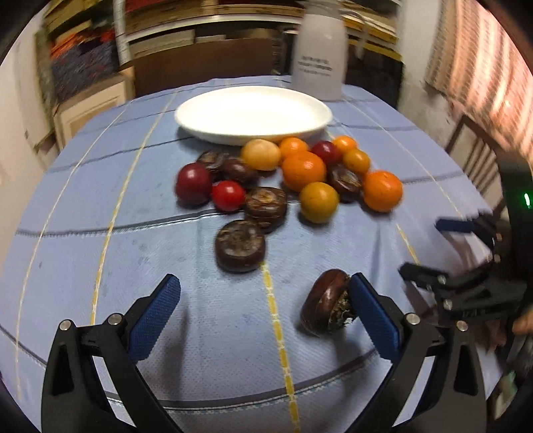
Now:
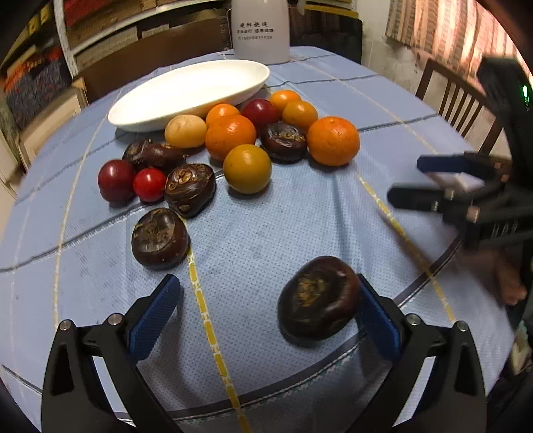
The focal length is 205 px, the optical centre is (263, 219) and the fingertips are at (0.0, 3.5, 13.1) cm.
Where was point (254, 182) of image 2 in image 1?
[324, 215]
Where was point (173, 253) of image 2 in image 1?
[255, 261]
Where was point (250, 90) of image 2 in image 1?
[316, 129]
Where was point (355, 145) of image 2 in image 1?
[399, 198]
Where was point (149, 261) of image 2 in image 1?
[229, 264]
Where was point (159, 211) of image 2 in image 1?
[247, 222]
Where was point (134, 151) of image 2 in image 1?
[209, 160]
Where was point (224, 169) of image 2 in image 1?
[302, 199]
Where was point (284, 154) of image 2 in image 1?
[343, 194]
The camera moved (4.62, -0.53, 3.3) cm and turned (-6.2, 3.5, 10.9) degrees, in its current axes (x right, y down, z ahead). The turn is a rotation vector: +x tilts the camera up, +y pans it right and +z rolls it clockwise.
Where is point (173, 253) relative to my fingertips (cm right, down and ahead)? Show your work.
Same point in image 1: (255, 261)
Lens distortion: too large to triangulate
Estimated depth ~ 11.8 cm
Right of the camera ~ -5.6 cm
Down from the camera ~ 2.2 cm
From the fingertips = (right, down, depth) - fingertips = (-5.6, 2.2, 11.8) - (0.0, 3.5, 13.1) = (-5.6, -1.3, -1.3) cm
If I closed now, would that point be between the fingertips? no
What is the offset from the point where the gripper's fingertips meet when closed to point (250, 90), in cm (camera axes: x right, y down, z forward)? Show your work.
Same point in image 1: (316, 129)
Lens distortion: too large to triangulate
Estimated depth ~ 20.6 cm
Right of the camera ~ -1.5 cm
Down from the camera ~ -15.2 cm
From the fingertips = (right, down, depth) - fingertips = (-1.5, -15.2, 20.6) - (0.0, 3.5, 13.1) = (-1.5, -18.7, 7.5) cm
If I closed now, would that point be between the fingertips? no
